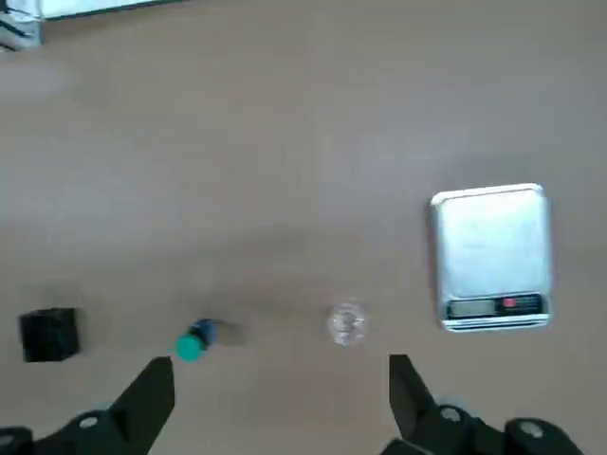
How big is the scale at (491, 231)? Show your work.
Real size ≈ 20.5 cm
Edge pixels: (488, 188), (498, 329)
Apparent size = √((498 − 488)² + (329 − 188)²) = 141 px
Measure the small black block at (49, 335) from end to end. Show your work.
Real size ≈ 8.3 cm
Edge pixels: (46, 309), (52, 360)
Apparent size = √((52 − 46)² + (360 − 309)²) = 51 px
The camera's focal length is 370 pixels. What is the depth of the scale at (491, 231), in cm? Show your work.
Depth = focal length × real size / apparent size = 370 × 20.5 / 141 = 53.8 cm
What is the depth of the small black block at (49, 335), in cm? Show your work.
Depth = focal length × real size / apparent size = 370 × 8.3 / 51 = 60.2 cm
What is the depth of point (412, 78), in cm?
51.9
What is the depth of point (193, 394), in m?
0.593
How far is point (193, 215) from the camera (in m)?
0.567
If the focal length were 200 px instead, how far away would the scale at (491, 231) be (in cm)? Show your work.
Depth = focal length × real size / apparent size = 200 × 20.5 / 141 = 29.1 cm
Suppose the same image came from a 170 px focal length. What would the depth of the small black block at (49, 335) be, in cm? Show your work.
Depth = focal length × real size / apparent size = 170 × 8.3 / 51 = 27.7 cm
